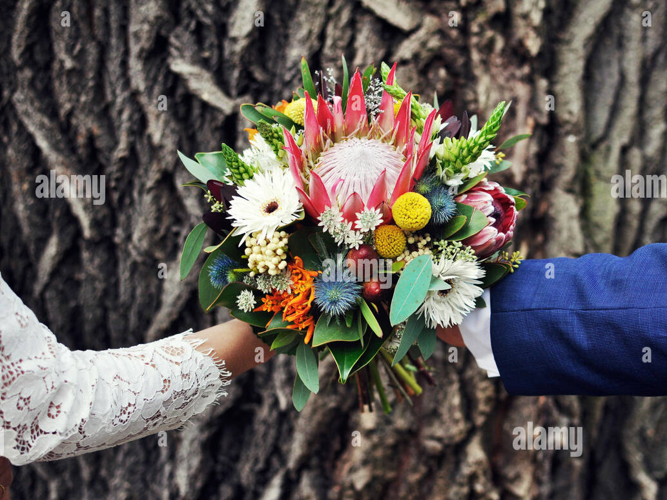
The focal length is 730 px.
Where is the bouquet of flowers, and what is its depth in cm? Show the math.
Location: (354, 227)
Edges: (206, 310), (525, 136)
Size in the image = sqrt((525 - 206)**2 + (310 - 136)**2) = 363 px
Actual size ~ 35.0 cm
Depth = focal length * actual size / size in the image = 730 * 35.0 / 363 = 70.4 cm
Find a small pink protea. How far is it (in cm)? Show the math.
Location: (494, 214)
Edges: (489, 181), (492, 254)
Size in the image = sqrt((492 - 489)**2 + (254 - 181)**2) = 73 px
Actual size ~ 7.2 cm
Depth = focal length * actual size / size in the image = 730 * 7.2 / 73 = 72.0 cm
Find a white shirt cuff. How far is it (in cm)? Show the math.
Location: (480, 336)
Edges: (482, 292), (488, 375)
Size in the image = sqrt((488 - 482)**2 + (375 - 292)**2) = 83 px
Actual size ~ 8.9 cm
Depth = focal length * actual size / size in the image = 730 * 8.9 / 83 = 78.3 cm
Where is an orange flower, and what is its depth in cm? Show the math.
Location: (294, 299)
Edges: (292, 329), (297, 257)
Size in the image = sqrt((297 - 292)**2 + (329 - 257)**2) = 72 px
Actual size ~ 6.8 cm
Depth = focal length * actual size / size in the image = 730 * 6.8 / 72 = 68.9 cm
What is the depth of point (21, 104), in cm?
96.4
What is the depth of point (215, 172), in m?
0.780
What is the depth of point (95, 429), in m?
0.645
